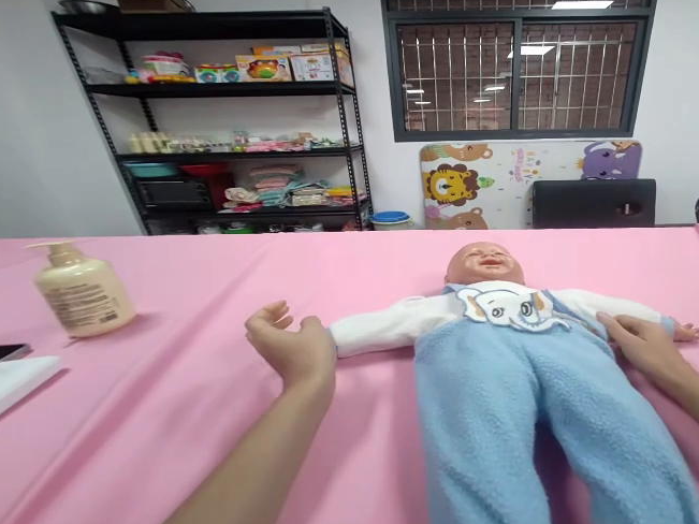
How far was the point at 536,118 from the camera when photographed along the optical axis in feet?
7.290

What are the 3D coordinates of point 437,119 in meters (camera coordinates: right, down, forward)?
(0.613, -1.383, 2.289)

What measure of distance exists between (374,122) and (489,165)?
0.911 meters

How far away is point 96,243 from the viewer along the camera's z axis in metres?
1.181

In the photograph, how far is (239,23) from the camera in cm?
183.4

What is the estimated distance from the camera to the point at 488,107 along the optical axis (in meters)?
2.143

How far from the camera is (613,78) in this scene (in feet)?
5.830

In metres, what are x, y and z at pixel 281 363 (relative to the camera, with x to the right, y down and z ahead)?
(-0.054, 0.119, 0.373)

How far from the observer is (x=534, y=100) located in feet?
7.175

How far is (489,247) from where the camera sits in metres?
0.473

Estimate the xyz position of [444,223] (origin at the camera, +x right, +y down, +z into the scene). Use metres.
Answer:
(0.670, -0.350, 2.381)

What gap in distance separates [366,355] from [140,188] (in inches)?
115.58

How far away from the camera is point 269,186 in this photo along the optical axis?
8.606 ft

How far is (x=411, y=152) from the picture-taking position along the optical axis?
2185mm

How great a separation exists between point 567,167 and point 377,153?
4.520 ft

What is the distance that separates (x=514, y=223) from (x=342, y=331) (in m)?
2.209

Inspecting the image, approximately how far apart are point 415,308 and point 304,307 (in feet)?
0.632
